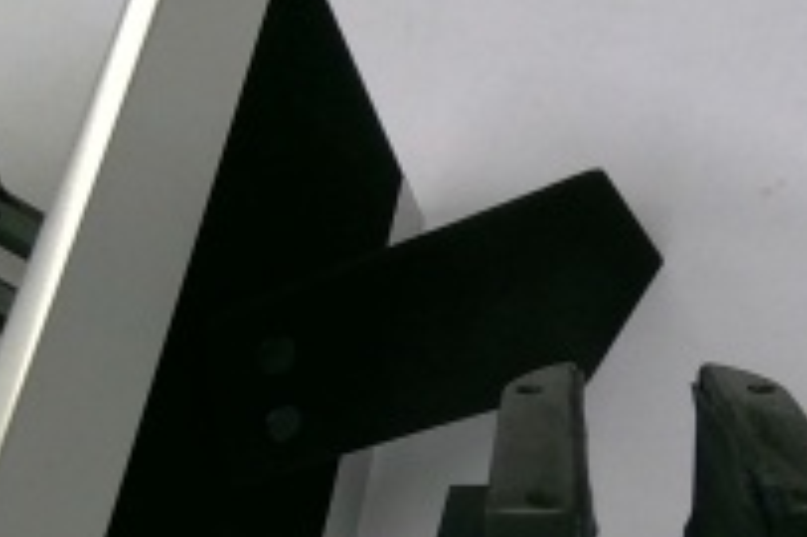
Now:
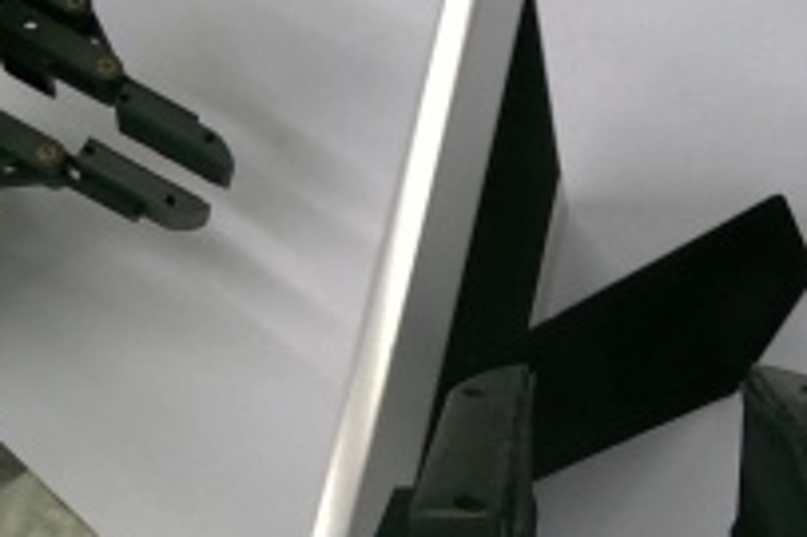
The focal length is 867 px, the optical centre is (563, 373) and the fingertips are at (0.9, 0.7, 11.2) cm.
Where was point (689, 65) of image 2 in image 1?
[540, 76]
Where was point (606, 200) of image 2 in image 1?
[458, 205]
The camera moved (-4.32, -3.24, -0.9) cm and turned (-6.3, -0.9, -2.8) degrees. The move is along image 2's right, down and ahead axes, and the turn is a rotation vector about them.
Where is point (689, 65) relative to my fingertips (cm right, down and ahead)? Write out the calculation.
In image 1: (540, 76)
Lens distortion: small
With the camera's turn undone = (540, 76) rotated by (6.3, 0.9, 2.8) degrees = (570, -36)
Parallax in x = 570 - 689 = -119 px
Pixels from centre = 570 - 563 = 7 px
Depth = (focal length · move right - pixels from centre · move ahead) / parallax = (867 · (-4.32) - 7 · (-0.9)) / (-119) = (-3745.44 - (-6.3)) / (-119) = -3739.14 / (-119) = 31.4 cm
Right of the camera = (x - centre x) · depth / focal length = (689 - 563) · 31.4 / 867 = 4.6 cm
Down from the camera = (y - centre y) · depth / focal length = (65 - 373) · 31.4 / 867 = -11.2 cm
From the fingertips = (right, down, depth) - fingertips = (4.6, -11.2, 31.4) - (0.9, 0.7, 11.2) = (3.7, -11.9, 20.2) cm
Would closing now pinch that exact spot? no
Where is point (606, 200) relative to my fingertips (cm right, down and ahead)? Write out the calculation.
In image 1: (458, 205)
Lens distortion: small
With the camera's turn undone = (458, 205) rotated by (6.3, 0.9, 2.8) degrees = (480, 99)
Parallax in x = 480 - 606 = -126 px
Pixels from centre = 480 - 563 = -83 px
Depth = (focal length · move right - pixels from centre · move ahead) / parallax = (867 · (-4.32) - (-83) · (-0.9)) / (-126) = (-3745.44 - 74.7) / (-126) = -3820.14 / (-126) = 30.3 cm
Right of the camera = (x - centre x) · depth / focal length = (606 - 563) · 30.3 / 867 = 1.5 cm
Down from the camera = (y - centre y) · depth / focal length = (200 - 373) · 30.3 / 867 = -6.0 cm
From the fingertips = (right, down, depth) - fingertips = (1.5, -6.0, 30.3) - (0.9, 0.7, 11.2) = (0.6, -6.7, 19.1) cm
Would closing now pinch that exact spot? no
